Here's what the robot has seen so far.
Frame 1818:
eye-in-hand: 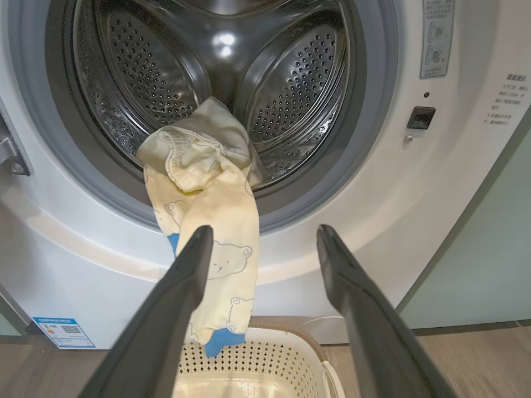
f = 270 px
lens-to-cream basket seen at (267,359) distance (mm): 477
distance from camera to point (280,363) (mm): 476
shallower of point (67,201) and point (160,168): point (67,201)
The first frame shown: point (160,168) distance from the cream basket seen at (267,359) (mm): 372
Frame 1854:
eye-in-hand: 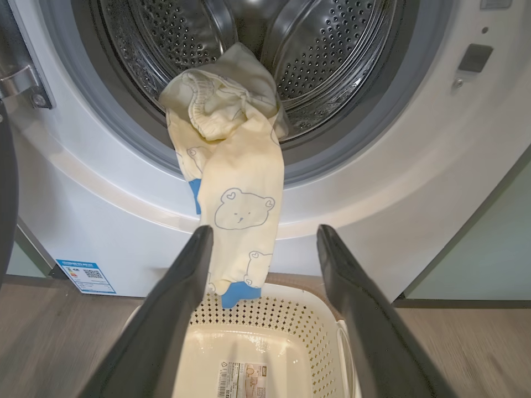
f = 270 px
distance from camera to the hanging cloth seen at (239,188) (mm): 307
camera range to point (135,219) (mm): 352
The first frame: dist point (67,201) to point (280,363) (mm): 419
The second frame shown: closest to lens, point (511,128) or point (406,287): point (511,128)
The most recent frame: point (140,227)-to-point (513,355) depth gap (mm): 150
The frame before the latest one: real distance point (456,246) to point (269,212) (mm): 258
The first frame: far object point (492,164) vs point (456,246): point (456,246)
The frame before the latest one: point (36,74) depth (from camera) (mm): 208
